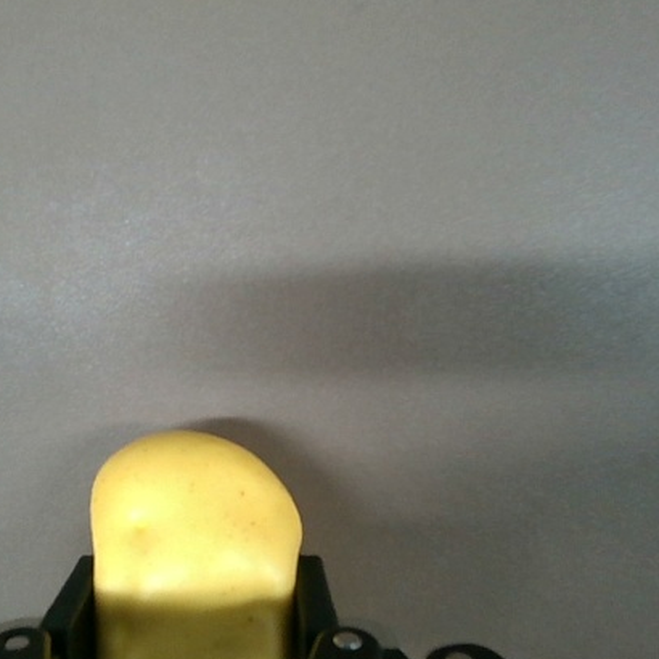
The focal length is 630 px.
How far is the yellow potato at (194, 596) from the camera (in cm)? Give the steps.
Real size ≈ 4.4 cm
Endpoints: (94, 593), (293, 600)
Size in the image = √((293 - 94)² + (600 - 593)²) = 199 px
Distance from the camera = focal length · real size / size in the image = 630 · 4.4 / 199 = 13.9 cm
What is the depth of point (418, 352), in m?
0.16
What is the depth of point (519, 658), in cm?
16.9
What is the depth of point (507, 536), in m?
0.17
